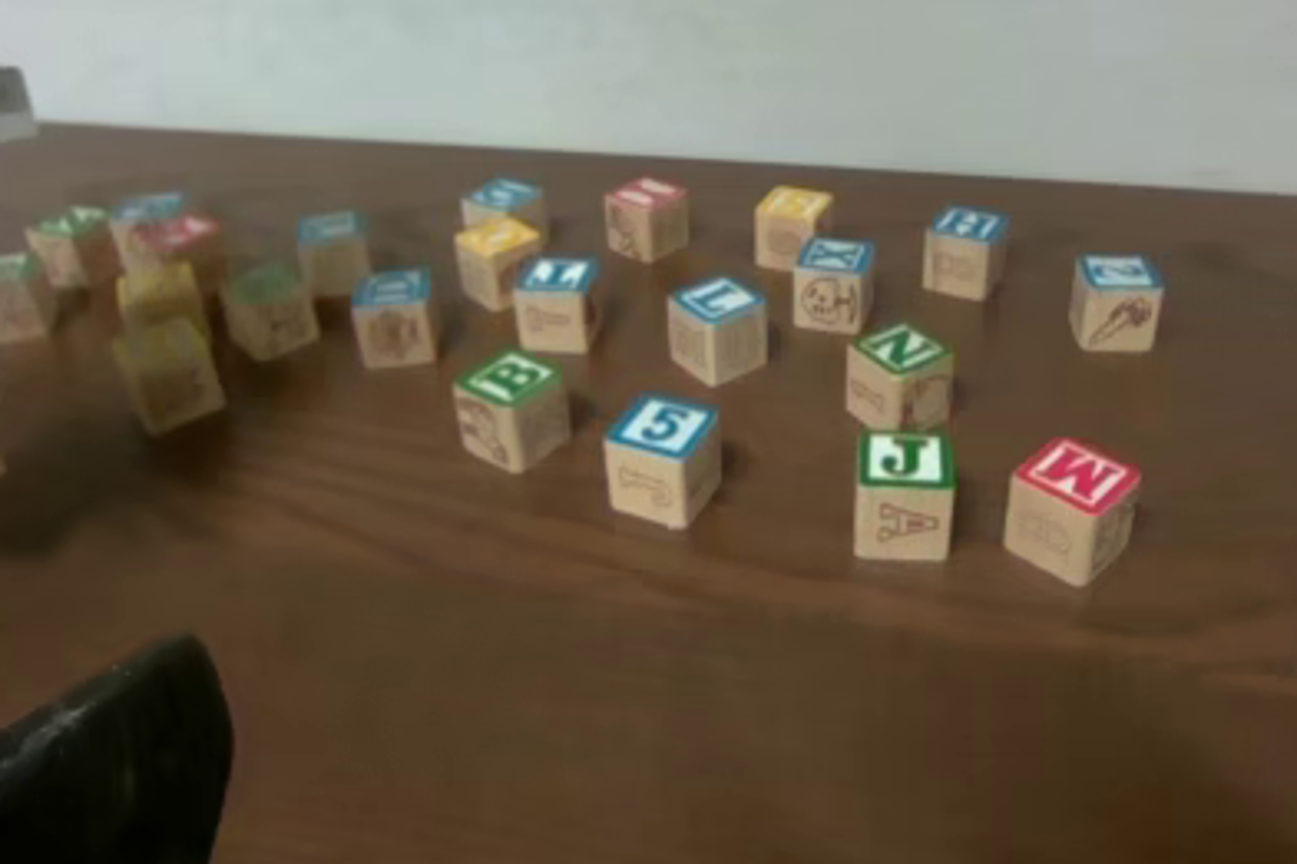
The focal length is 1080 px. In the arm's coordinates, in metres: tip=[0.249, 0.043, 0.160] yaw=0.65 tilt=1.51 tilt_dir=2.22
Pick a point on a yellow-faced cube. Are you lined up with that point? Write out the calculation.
Yellow-faced cube: pixel (494, 249)
Where the gripper would land, going straight down: below the image
Gap right in the image ≈ -0.113 m
Gap up in the image ≈ 0.372 m
Image right, in the arm's axes = (cos(yaw), sin(yaw)) = (cos(0.65), sin(0.65)) = (0.796, 0.605)
Image up, in the arm's axes = (-sin(yaw), cos(yaw)) = (-0.605, 0.796)
Move = gap right * image right + gap up * image up = -0.113 * (0.796, 0.605) + 0.372 * (-0.605, 0.796) = (-0.315, 0.228) m
Goal = tip + move = (0.249, 0.043) + (-0.315, 0.228) = (-0.066, 0.271) m
Distance to move = sqrt((-0.315)^2 + 0.228^2) = 0.389 m
Lined up (within 0.02 m)? 0.389 >= 0.02, so no
